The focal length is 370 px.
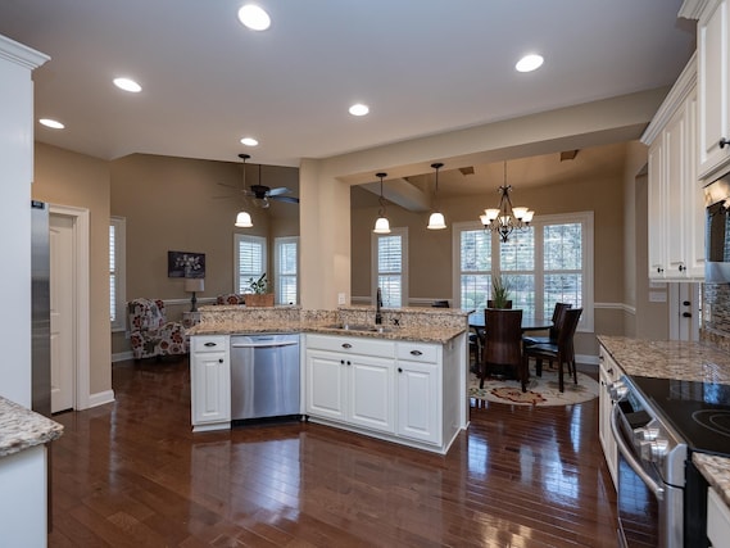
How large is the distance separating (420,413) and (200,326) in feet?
6.99

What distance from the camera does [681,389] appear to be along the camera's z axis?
4.81 ft

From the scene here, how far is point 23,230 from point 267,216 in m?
7.36

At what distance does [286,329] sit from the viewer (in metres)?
3.33

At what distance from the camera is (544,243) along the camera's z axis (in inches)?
230

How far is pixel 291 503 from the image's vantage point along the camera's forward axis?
2.14 metres

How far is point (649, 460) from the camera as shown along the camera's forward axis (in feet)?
3.70

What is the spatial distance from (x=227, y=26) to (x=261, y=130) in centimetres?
133

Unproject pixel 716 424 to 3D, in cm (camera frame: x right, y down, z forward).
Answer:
(109, 46, 112)

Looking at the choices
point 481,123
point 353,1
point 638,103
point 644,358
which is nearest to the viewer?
point 353,1

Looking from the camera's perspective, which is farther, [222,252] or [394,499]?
[222,252]

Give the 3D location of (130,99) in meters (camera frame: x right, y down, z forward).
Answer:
(-1.64, -1.22, 2.59)

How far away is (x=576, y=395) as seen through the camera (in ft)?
13.2

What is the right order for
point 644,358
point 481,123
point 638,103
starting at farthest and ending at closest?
point 481,123, point 638,103, point 644,358

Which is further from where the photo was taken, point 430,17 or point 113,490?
point 113,490

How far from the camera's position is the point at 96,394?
151 inches

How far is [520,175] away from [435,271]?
215 cm

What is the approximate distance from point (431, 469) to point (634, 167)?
4198 mm

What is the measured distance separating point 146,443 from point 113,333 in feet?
12.3

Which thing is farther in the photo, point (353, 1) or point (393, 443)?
point (393, 443)

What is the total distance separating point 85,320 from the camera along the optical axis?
3729mm

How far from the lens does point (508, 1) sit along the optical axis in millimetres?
1662

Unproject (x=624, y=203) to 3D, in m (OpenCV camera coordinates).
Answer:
(3.72, -1.01, 5.23)
